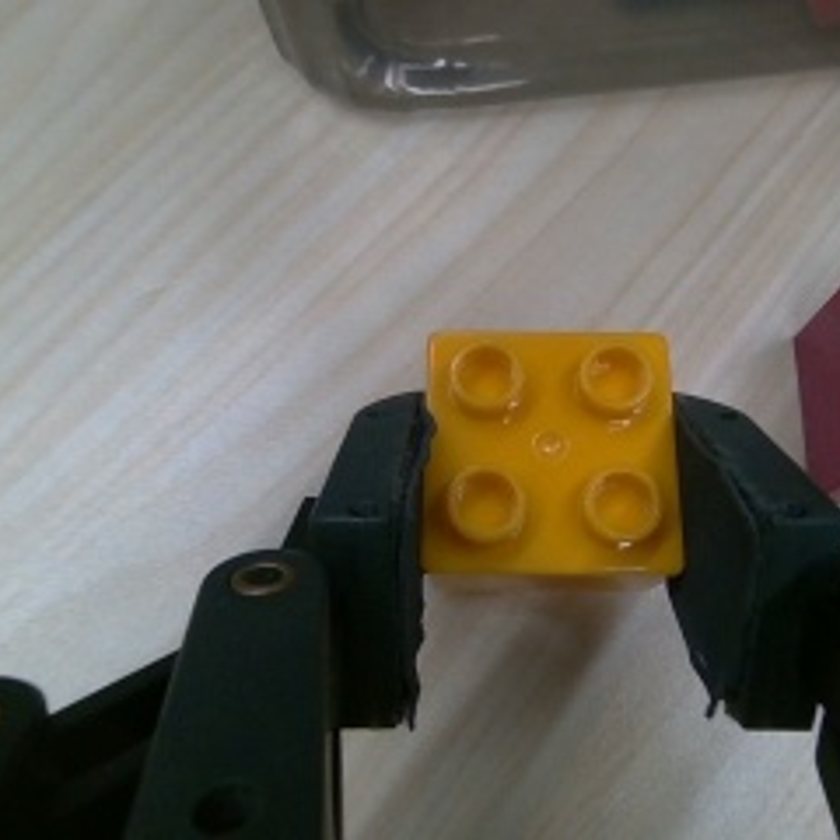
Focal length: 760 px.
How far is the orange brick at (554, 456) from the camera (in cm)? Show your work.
True size ≈ 3.0 cm
Endpoints: (552, 575), (557, 333)
Apparent size = √((557 - 552)² + (575 - 333)²) = 242 px
Distance from the camera = focal length · true size / apparent size = 760 · 3.0 / 242 = 9.4 cm
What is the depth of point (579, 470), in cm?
9.2
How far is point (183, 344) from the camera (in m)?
0.14
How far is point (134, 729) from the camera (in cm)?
6.6
